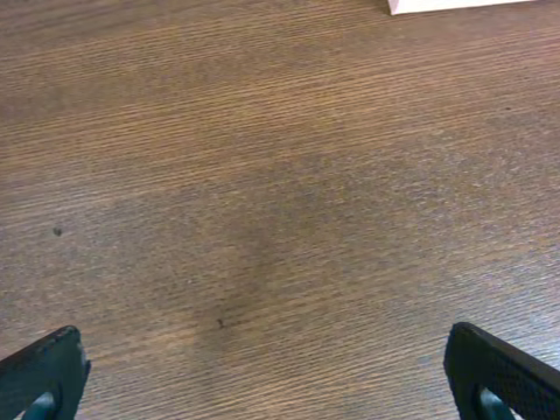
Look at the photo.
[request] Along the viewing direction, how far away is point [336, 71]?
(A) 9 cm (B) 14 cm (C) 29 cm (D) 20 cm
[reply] D
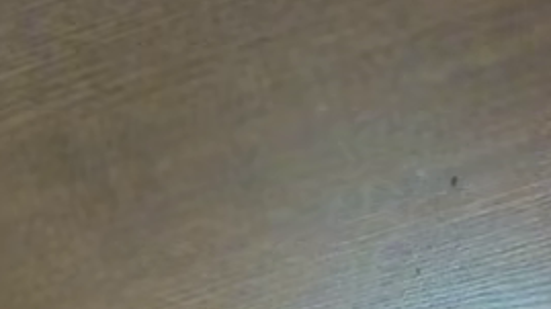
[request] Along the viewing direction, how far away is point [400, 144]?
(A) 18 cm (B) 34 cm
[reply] B
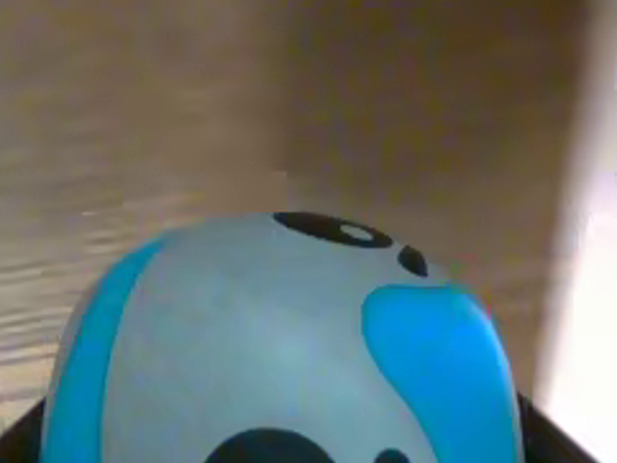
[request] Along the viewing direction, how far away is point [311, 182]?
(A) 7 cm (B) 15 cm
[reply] B
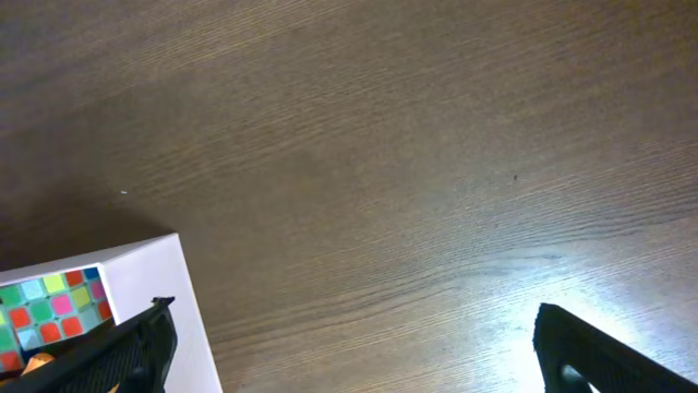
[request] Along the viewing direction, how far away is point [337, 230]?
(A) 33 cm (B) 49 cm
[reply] A
